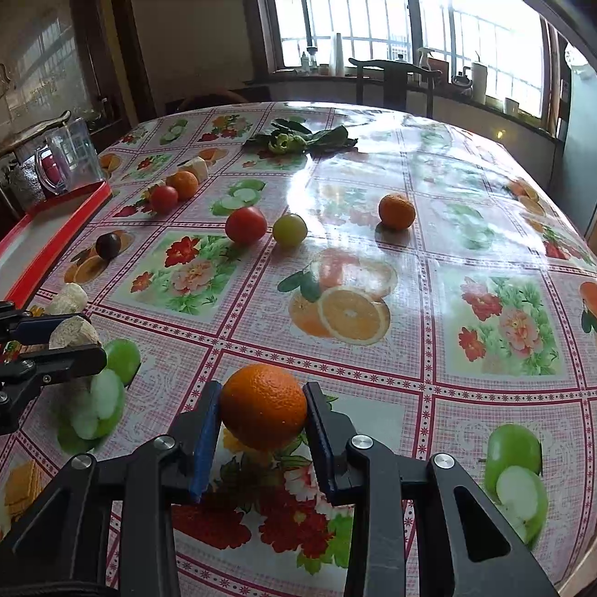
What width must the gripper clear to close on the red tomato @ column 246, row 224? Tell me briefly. roughly 3.2 cm
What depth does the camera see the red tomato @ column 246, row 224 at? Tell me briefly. About 21.5 cm from the camera.
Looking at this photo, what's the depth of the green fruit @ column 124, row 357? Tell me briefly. About 17.1 cm from the camera.
